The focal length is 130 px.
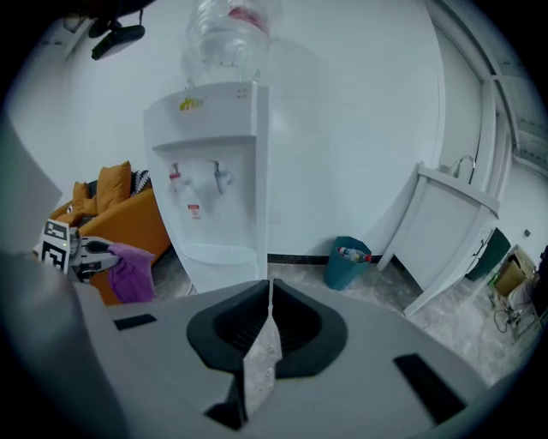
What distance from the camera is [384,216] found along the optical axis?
0.704 m

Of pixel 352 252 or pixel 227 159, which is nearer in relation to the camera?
pixel 227 159

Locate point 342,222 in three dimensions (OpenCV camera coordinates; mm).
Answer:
(409, 28, 730)

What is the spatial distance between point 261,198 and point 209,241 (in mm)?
224

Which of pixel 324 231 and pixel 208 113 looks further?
pixel 324 231

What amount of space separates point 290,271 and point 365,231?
0.577m

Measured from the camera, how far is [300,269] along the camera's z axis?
873 millimetres

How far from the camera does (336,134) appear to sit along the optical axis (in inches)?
20.14

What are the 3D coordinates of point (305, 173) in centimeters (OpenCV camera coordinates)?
(15.1, -21.7, 60.6)

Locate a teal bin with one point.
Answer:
[348,256]

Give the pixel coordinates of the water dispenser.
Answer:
(214, 167)

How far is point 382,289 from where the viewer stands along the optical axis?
69.9 centimetres

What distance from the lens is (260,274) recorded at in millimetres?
410

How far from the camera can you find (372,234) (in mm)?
773

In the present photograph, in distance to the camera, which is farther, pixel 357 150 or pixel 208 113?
pixel 357 150

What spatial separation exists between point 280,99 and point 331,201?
1.847 feet

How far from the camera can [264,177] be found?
0.258m

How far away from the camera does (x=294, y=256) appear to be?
2.873 feet

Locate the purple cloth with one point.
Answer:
(132, 273)

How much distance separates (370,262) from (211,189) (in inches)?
48.10
